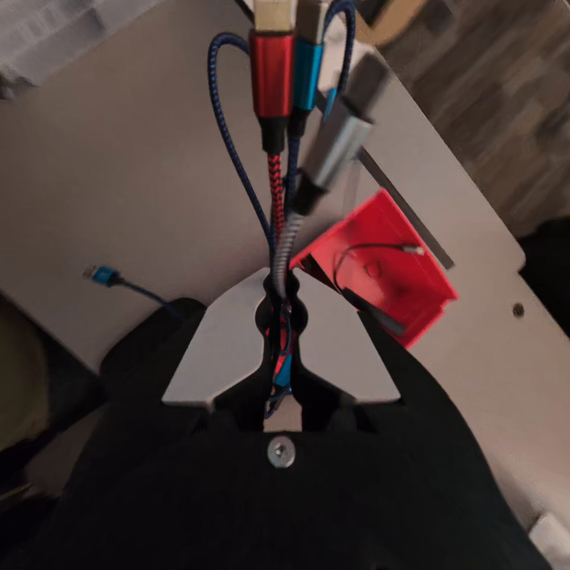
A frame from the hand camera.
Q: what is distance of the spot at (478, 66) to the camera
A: Roughly 55.0 in.
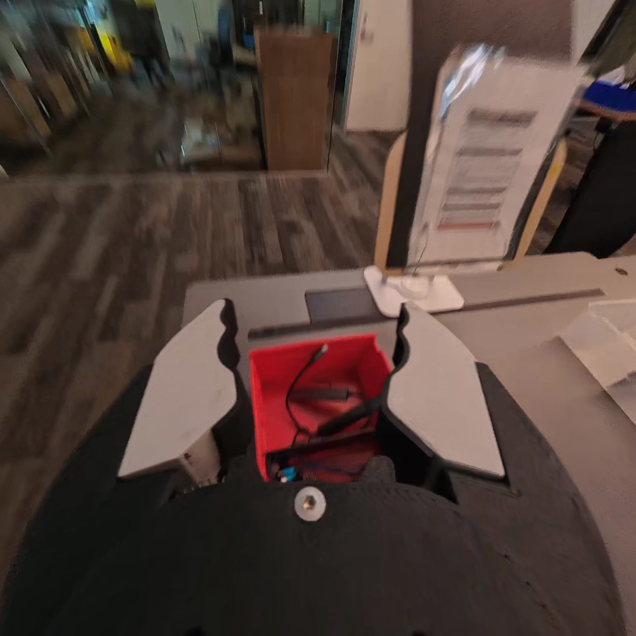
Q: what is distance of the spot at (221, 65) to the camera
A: Roughly 164.8 in.
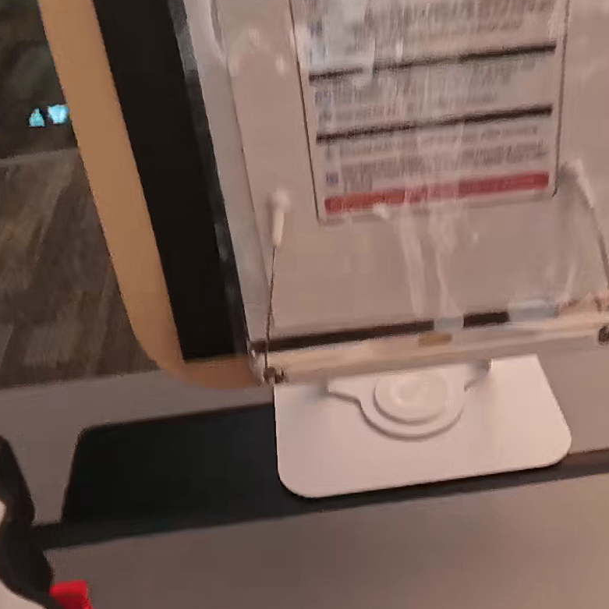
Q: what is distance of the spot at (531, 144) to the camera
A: Roughly 13.3 in.
